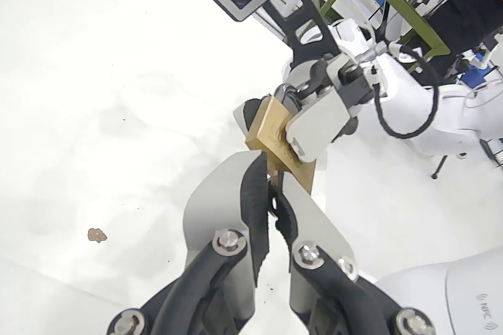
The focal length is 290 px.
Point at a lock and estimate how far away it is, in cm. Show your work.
Location: (274, 135)
Opposite edges: (256, 114), (313, 179)
Apparent size = √((313 − 256)² + (179 − 114)²) = 86 px
Real size ≈ 4.3 cm
Distance = focal length × real size ÷ apparent size = 290 × 4.3 ÷ 86 = 14.5 cm
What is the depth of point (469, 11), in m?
1.471
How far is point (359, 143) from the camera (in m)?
2.268
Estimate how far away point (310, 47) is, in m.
0.239
